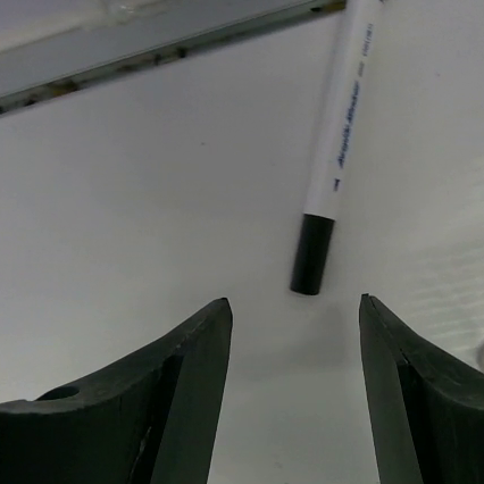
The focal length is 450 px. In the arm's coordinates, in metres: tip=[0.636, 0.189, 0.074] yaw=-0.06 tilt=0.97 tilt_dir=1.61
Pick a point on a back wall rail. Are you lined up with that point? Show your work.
Back wall rail: pixel (115, 52)
Going straight down, the gripper lands at: (309, 303)
Gap right in the picture ≈ -0.088 m
Gap up in the picture ≈ 0.114 m
Picture right, in the arm's axes = (cos(yaw), sin(yaw)) = (cos(-0.06), sin(-0.06)) = (0.998, -0.060)
Picture up, in the arm's axes = (-sin(yaw), cos(yaw)) = (0.060, 0.998)
Move = gap right × picture right + gap up × picture up = -0.088 × (0.998, -0.060) + 0.114 × (0.060, 0.998) = (-0.081, 0.119) m
Target = tip + move = (0.636, 0.189) + (-0.081, 0.119) = (0.555, 0.308) m
Distance to move = √((-0.081)² + 0.119²) = 0.144 m
Lined up (within 0.02 m)? 0.144 ≥ 0.02, so no
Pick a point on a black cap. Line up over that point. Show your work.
Black cap: pixel (311, 255)
Going straight down, the gripper lands at: (309, 303)
Gap right in the picture ≈ 0.002 m
Gap up in the picture ≈ 0.019 m
Picture right, in the arm's axes = (cos(yaw), sin(yaw)) = (cos(-0.06), sin(-0.06)) = (0.998, -0.060)
Picture up, in the arm's axes = (-sin(yaw), cos(yaw)) = (0.060, 0.998)
Move = gap right × picture right + gap up × picture up = 0.002 × (0.998, -0.060) + 0.019 × (0.060, 0.998) = (0.003, 0.019) m
Target = tip + move = (0.636, 0.189) + (0.003, 0.019) = (0.639, 0.208) m
Distance to move = √(0.003² + 0.019²) = 0.019 m
Already lined up (within 0.02 m)? 0.019 < 0.02, so yes
